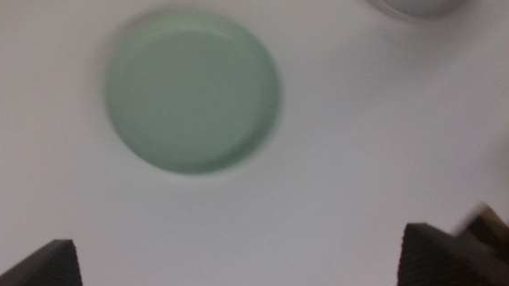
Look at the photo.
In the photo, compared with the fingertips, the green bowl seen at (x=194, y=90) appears higher.
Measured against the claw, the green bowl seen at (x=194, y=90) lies left.
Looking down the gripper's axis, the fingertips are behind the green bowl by 0.35 meters.
